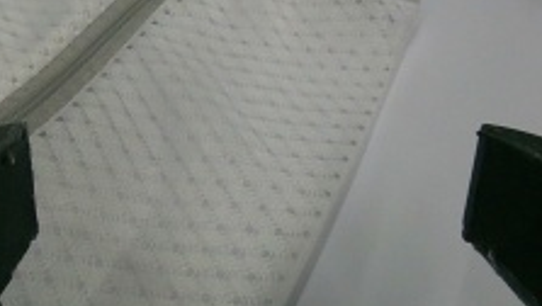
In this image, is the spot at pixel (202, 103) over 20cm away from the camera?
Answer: No
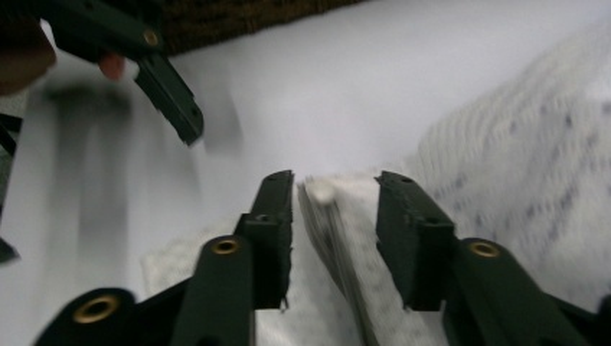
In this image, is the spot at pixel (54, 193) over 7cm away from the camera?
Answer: Yes
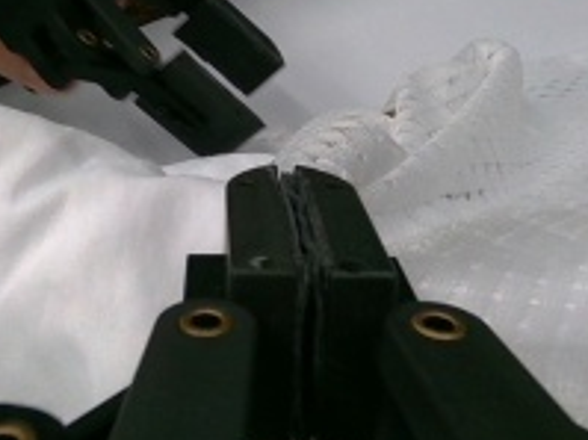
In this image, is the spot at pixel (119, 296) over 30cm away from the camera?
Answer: No
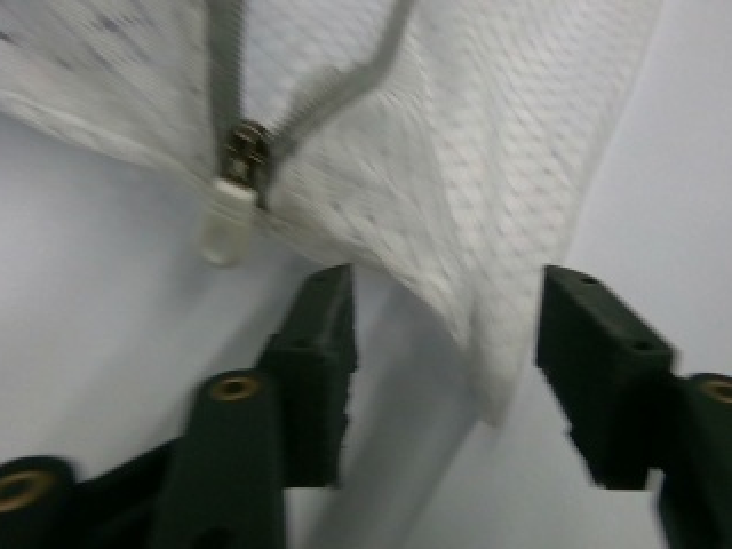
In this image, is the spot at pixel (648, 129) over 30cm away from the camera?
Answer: No
